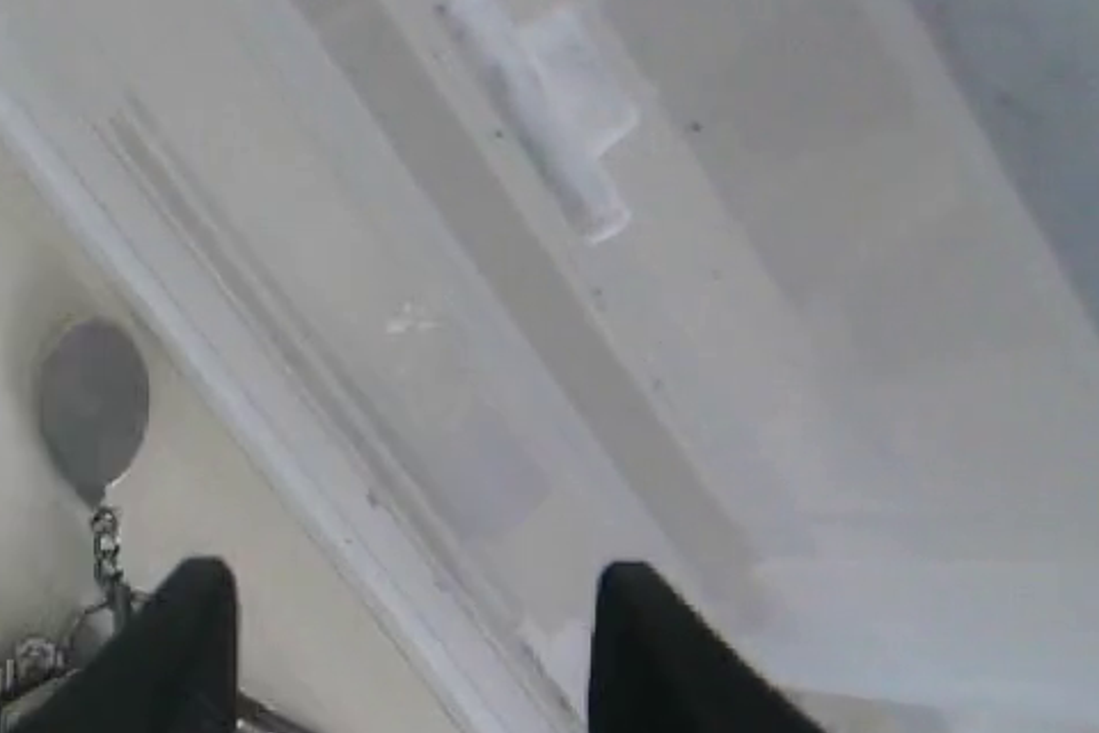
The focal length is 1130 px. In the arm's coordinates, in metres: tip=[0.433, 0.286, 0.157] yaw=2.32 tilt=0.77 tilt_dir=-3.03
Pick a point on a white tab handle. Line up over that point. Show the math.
White tab handle: pixel (546, 99)
Spot straight below the gripper: (62, 620)
Offset right in the picture ~ -0.001 m
Offset up in the picture ~ 0.054 m
Picture right, in the arm's axes = (cos(yaw), sin(yaw)) = (cos(2.32), sin(2.32)) = (-0.681, 0.732)
Picture up, in the arm's axes = (-sin(yaw), cos(yaw)) = (-0.732, -0.681)
Move = offset right * picture right + offset up * picture up = -0.001 * (-0.681, 0.732) + 0.054 * (-0.732, -0.681) = (-0.039, -0.038) m
Goal = tip + move = (0.433, 0.286) + (-0.039, -0.038) = (0.394, 0.248) m
Distance to move = sqrt((-0.039)**2 + (-0.038)**2) = 0.054 m
Lined up to begin with (within 0.02 m)? 0.054 >= 0.02, so no
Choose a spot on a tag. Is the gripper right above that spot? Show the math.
Tag: pixel (92, 408)
Spot straight below the gripper: (62, 620)
Offset right in the picture ~ 0.002 m
Offset up in the picture ~ 0.047 m
Picture right, in the arm's axes = (cos(yaw), sin(yaw)) = (cos(2.32), sin(2.32)) = (-0.681, 0.732)
Picture up, in the arm's axes = (-sin(yaw), cos(yaw)) = (-0.732, -0.681)
Move = offset right * picture right + offset up * picture up = 0.002 * (-0.681, 0.732) + 0.047 * (-0.732, -0.681) = (-0.036, -0.031) m
Goal = tip + move = (0.433, 0.286) + (-0.036, -0.031) = (0.397, 0.255) m
Distance to move = sqrt((-0.036)**2 + (-0.031)**2) = 0.048 m
Lined up (within 0.02 m)? 0.048 >= 0.02, so no
